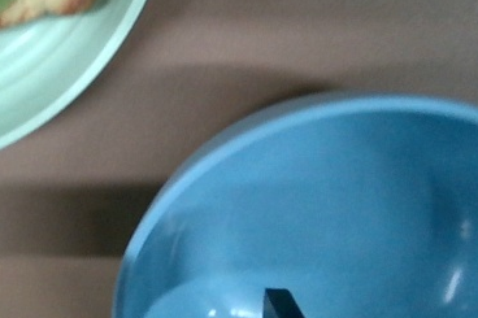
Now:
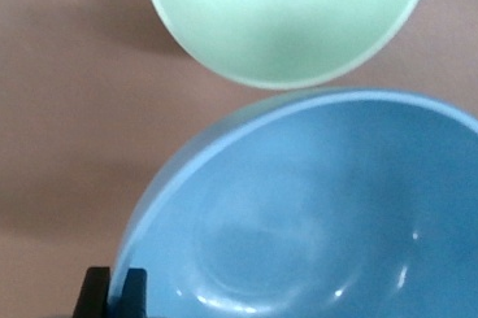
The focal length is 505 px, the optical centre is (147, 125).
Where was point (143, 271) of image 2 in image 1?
on the gripper
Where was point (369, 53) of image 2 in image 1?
out of view
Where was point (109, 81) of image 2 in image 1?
out of view
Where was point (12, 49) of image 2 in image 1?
out of view
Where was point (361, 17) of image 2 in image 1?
out of view
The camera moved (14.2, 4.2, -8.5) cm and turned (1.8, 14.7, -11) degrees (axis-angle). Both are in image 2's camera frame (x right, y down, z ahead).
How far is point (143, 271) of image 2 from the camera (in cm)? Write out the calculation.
Match in image 1: it moves with the camera, so can't triangulate
Depth by eye ≈ 15.7 cm
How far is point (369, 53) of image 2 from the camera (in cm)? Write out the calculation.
Match in image 1: out of view, so can't triangulate
Depth by eye ≈ 23.5 cm
